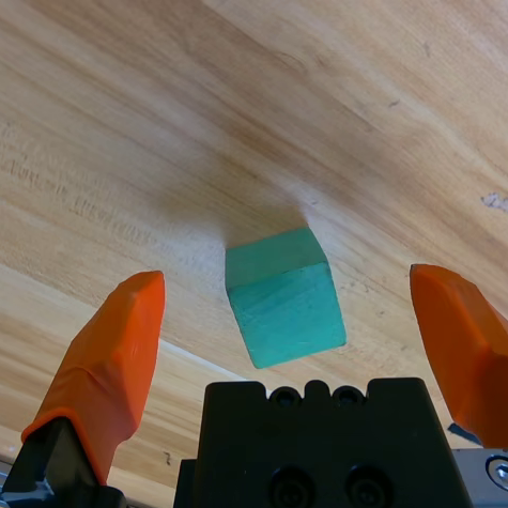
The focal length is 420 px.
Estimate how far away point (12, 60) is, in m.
0.159
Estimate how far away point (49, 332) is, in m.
0.206
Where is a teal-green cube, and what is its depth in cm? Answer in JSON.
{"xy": [278, 277], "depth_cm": 16.0}
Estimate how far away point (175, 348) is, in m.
0.216
